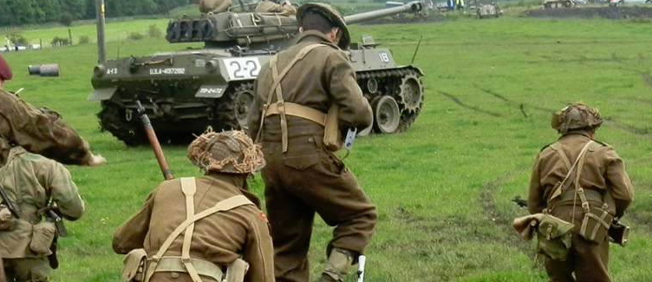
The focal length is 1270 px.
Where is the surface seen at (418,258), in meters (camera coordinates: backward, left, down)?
(-11.03, -0.80, 1.02)

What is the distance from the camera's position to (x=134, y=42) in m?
50.2

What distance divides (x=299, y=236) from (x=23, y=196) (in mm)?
1740

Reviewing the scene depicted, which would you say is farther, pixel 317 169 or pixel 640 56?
pixel 640 56

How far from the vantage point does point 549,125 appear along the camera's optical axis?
2367 cm

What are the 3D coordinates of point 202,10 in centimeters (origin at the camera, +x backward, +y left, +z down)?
(-2359, 230, -242)

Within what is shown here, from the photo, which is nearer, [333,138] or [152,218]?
[152,218]

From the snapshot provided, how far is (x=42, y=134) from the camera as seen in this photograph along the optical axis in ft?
22.0

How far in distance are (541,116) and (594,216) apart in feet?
56.2

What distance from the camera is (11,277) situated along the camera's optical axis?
25.9 feet

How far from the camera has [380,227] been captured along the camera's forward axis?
12749 mm

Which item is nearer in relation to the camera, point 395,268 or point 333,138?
point 333,138

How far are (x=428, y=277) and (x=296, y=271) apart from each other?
7.62 feet

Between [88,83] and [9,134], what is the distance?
106 ft

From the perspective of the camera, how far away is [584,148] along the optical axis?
8486 mm

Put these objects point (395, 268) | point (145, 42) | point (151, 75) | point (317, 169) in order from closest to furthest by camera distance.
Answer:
point (317, 169) → point (395, 268) → point (151, 75) → point (145, 42)

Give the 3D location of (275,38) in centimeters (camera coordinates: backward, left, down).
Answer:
(-2282, 91, -184)

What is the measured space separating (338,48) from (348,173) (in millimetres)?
846

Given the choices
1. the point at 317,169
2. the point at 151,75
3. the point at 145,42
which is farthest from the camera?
the point at 145,42

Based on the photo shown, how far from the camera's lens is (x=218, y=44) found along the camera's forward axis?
22.7 meters

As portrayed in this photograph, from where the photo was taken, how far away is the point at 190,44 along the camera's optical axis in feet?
155

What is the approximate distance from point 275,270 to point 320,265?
2648 millimetres

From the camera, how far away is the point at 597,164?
845 cm
